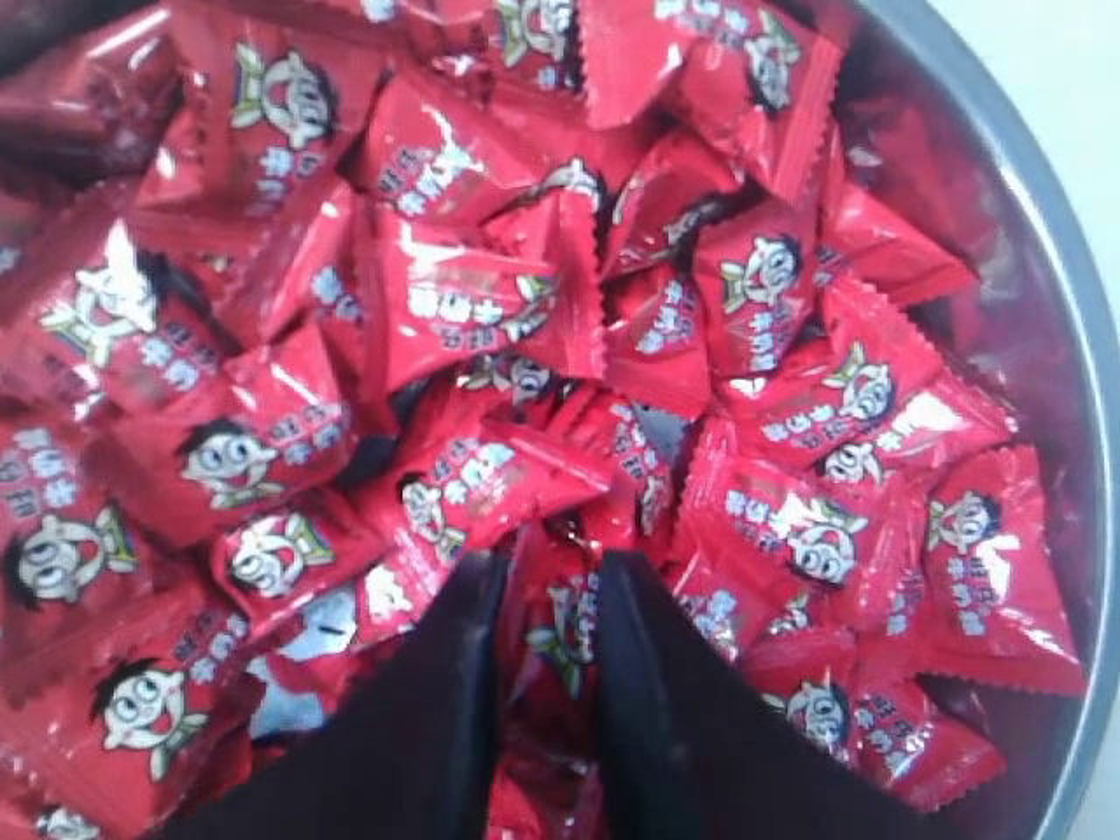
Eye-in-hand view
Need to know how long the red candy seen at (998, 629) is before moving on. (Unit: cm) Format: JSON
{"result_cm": 4.2}
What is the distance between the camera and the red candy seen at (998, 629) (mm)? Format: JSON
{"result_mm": 160}
